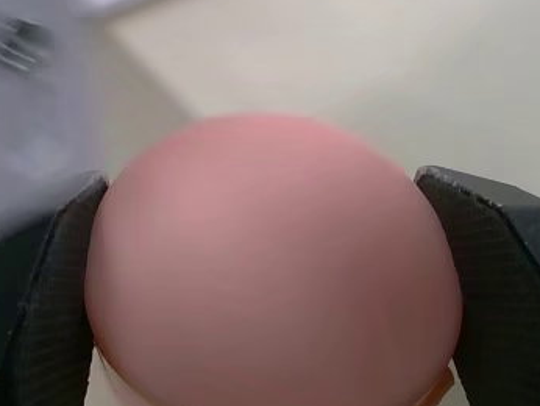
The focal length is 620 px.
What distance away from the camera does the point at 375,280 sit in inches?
3.08

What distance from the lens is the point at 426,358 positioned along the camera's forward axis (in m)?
0.077

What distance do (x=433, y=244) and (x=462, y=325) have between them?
11 mm

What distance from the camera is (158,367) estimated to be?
0.071m

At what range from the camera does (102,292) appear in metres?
0.078

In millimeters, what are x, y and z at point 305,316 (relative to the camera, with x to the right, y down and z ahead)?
(4, 13, 74)

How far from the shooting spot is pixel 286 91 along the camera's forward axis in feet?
0.567

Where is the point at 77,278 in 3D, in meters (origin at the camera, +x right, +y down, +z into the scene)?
(-0.025, 0.010, 0.077)

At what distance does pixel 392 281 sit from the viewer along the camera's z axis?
0.259ft

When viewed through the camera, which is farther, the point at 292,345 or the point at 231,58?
the point at 231,58

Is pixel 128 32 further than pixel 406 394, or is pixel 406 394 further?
pixel 128 32

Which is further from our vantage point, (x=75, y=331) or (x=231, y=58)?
(x=231, y=58)

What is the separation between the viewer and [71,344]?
7.4 centimetres

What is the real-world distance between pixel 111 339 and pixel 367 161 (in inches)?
1.70

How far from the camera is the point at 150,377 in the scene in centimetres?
7.1

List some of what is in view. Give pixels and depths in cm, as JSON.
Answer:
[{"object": "pink makeup sponge", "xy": [277, 291], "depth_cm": 7.6}]

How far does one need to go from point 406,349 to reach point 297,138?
0.033 meters
